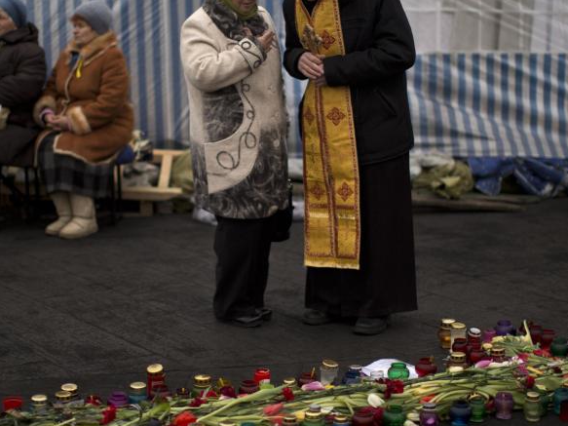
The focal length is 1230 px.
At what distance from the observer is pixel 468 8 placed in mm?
9441

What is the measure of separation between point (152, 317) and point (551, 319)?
1884mm

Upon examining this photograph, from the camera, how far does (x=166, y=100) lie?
30.6ft

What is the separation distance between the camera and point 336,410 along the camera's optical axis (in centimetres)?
431

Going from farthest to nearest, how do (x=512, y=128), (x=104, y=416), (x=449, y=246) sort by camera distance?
(x=512, y=128) → (x=449, y=246) → (x=104, y=416)

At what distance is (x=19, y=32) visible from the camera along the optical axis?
8150mm

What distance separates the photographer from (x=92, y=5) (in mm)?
7802

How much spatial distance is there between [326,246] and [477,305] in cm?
98

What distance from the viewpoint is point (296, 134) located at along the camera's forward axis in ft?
30.4

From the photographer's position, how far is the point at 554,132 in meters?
9.51

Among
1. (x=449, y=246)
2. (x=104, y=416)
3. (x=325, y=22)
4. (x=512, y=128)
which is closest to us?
(x=104, y=416)

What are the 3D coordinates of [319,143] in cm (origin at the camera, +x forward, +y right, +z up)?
(556, 16, 31)

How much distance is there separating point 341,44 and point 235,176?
2.47 ft

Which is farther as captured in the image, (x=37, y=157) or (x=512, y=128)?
(x=512, y=128)

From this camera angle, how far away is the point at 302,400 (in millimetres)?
4386

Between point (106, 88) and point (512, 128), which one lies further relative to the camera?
point (512, 128)

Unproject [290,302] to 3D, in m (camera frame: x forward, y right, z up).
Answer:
(6.19, 0.03, -0.45)

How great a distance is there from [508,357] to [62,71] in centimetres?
419

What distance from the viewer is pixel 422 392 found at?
175 inches

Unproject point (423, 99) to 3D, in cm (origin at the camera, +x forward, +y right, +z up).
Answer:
(939, 106, 86)

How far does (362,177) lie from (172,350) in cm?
113

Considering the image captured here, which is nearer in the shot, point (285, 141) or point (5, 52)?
point (285, 141)

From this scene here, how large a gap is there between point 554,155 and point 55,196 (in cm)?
385
